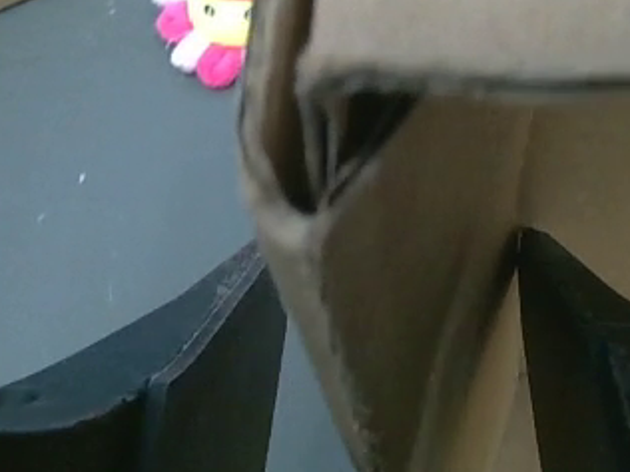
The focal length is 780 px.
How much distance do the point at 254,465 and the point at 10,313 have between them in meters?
0.150

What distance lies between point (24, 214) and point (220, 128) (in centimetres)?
7.0

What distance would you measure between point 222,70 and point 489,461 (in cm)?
16.2

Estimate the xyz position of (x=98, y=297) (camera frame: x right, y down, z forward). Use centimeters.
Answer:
(-6.5, 1.8, 24.7)

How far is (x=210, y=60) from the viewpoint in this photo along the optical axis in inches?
11.04

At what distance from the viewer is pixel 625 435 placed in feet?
0.254

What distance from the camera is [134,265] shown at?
9.88 inches

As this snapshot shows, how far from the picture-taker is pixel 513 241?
0.149 meters

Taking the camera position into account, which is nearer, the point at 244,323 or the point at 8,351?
the point at 244,323

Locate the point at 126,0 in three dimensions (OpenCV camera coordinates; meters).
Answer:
(-0.077, -0.096, 0.319)

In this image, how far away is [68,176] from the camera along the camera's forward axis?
0.902ft

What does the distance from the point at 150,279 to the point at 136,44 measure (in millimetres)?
106

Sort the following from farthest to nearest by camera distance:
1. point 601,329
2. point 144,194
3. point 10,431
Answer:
point 144,194 > point 601,329 > point 10,431

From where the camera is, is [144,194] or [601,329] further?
[144,194]

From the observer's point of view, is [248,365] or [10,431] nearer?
[10,431]

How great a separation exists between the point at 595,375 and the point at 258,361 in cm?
5.5

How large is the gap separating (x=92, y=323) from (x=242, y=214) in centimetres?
5.5

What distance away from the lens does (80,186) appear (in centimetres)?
27.1

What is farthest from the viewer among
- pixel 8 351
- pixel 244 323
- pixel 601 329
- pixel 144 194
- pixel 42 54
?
pixel 42 54

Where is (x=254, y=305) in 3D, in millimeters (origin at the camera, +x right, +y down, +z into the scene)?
(-9, 10, 121)

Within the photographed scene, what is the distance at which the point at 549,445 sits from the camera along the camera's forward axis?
11.9 centimetres

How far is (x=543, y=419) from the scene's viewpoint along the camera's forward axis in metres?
0.124

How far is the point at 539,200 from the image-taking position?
0.479 feet
